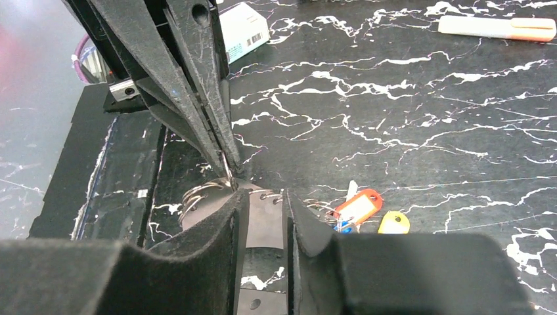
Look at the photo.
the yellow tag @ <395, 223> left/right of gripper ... Right
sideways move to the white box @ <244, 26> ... 1.2 in left
